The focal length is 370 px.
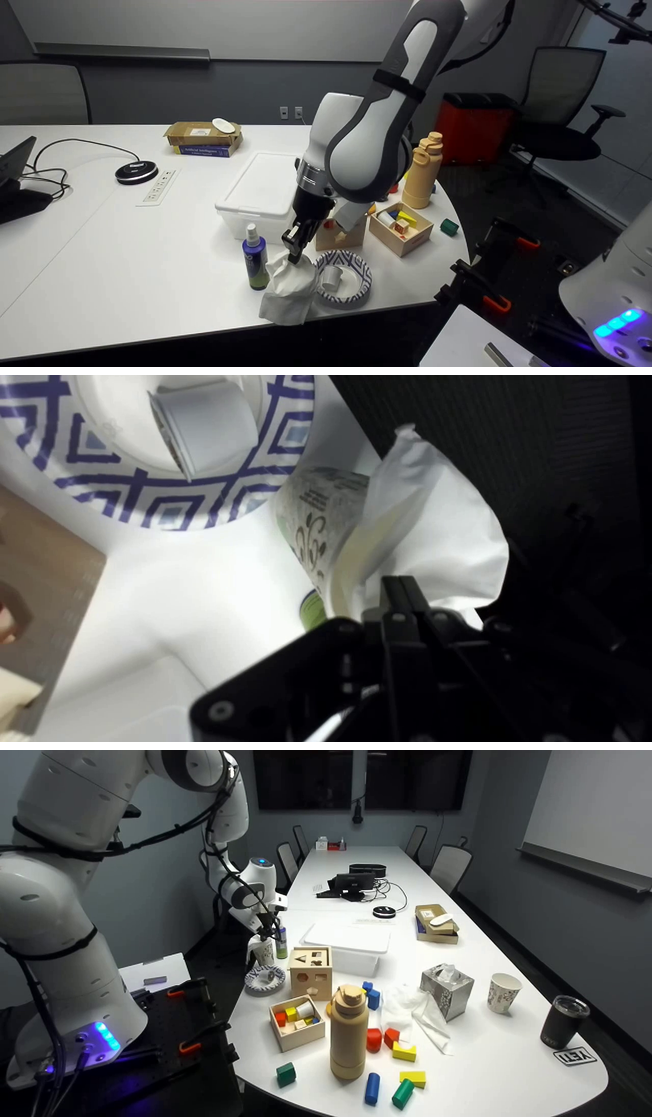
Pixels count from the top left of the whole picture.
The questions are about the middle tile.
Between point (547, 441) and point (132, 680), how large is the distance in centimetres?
144.8

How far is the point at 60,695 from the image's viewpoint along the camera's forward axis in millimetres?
284

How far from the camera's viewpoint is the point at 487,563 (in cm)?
17.0

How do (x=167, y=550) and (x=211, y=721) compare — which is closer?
(x=211, y=721)

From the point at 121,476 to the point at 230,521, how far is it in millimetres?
64

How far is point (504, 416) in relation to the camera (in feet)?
3.94

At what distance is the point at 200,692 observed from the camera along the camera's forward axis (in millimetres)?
303

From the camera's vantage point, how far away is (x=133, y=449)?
0.22 meters

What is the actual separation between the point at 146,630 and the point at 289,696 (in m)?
0.23

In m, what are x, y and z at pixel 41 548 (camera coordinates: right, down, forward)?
(-0.154, -0.006, 0.200)

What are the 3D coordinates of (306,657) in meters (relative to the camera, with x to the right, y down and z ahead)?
(-0.006, 0.027, 0.105)

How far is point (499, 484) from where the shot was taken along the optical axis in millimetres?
1316

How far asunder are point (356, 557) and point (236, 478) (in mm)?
105

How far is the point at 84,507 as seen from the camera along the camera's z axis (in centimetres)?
23.0

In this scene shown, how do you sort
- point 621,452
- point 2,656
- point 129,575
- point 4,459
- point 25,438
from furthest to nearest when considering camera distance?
point 621,452, point 129,575, point 4,459, point 25,438, point 2,656

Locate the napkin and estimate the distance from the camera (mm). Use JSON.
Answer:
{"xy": [452, 538], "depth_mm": 165}

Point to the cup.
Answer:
[318,523]

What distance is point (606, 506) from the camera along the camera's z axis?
153.1 centimetres

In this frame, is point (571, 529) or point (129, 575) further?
point (571, 529)
